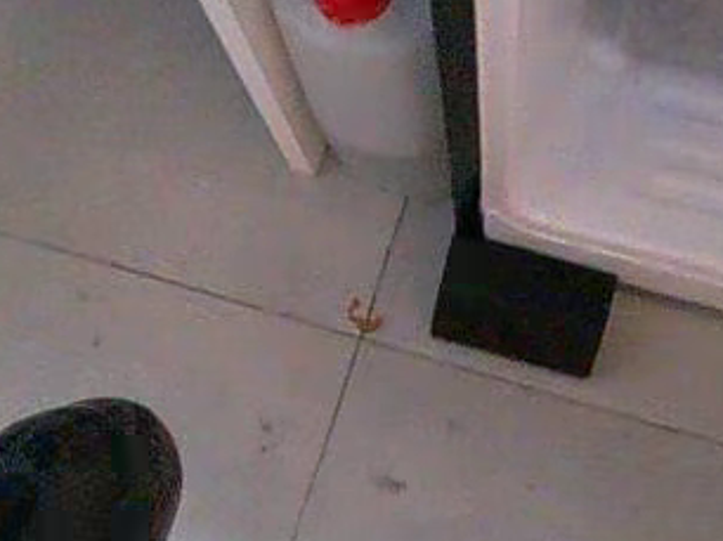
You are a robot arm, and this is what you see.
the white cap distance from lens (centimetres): White cap not visible
